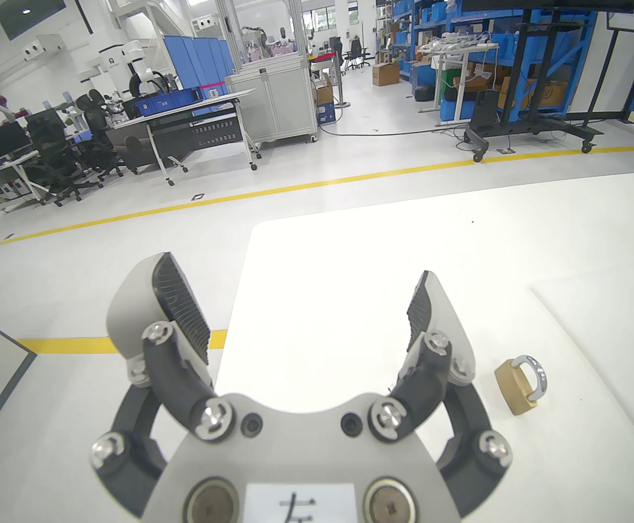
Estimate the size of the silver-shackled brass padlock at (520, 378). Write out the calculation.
Physical size ≈ 4.3 cm
Endpoints: (511, 359), (535, 406)
Size in pixels = sqrt((535 - 511)^2 + (406 - 359)^2) = 53 px
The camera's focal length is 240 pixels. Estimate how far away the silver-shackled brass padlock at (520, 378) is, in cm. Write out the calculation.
Distance = focal length * physical size / size in pixels = 240 * 4.3 / 53 = 19.5 cm
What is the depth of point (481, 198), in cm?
44.8
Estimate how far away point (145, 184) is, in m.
3.083
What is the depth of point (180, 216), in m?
2.247
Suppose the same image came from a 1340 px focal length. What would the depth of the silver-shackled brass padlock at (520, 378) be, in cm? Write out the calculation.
Distance = focal length * physical size / size in pixels = 1340 * 4.3 / 53 = 108.7 cm
